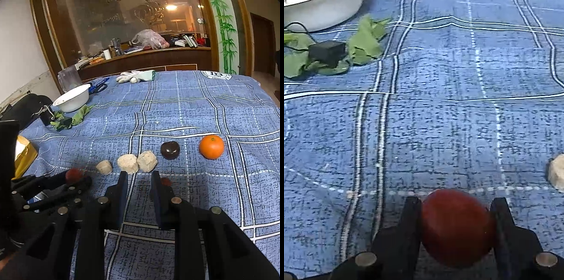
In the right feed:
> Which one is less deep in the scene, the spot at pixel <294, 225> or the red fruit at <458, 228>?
the red fruit at <458, 228>
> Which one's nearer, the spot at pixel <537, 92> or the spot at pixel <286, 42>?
the spot at pixel <537, 92>
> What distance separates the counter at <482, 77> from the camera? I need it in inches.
9.0 inches
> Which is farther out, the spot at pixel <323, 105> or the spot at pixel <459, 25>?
the spot at pixel <459, 25>
